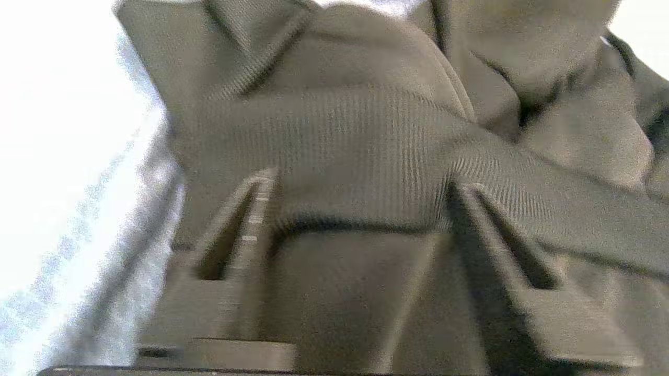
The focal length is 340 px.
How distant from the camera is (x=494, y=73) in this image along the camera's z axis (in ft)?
0.613

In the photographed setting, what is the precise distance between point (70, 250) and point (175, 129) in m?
0.058

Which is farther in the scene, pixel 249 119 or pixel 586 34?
pixel 586 34

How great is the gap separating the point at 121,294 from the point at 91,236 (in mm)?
23

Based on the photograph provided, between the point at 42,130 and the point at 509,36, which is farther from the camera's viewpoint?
the point at 509,36

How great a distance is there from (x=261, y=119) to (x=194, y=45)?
4.7cm

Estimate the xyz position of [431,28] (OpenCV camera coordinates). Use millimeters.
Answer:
(55, -91, 187)

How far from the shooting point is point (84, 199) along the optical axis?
0.122 meters

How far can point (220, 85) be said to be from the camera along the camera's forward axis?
0.465 ft

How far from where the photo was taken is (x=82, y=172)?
0.124 metres

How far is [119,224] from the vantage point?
12.3 centimetres

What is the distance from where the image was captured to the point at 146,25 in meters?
0.140

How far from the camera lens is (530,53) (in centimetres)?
18.7

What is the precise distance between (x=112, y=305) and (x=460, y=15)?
0.693ft

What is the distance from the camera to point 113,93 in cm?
13.7

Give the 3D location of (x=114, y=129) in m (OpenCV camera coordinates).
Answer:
(-0.086, -0.025, 0.133)

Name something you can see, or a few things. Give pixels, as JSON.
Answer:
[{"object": "ribbed hem band", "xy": [339, 136]}]
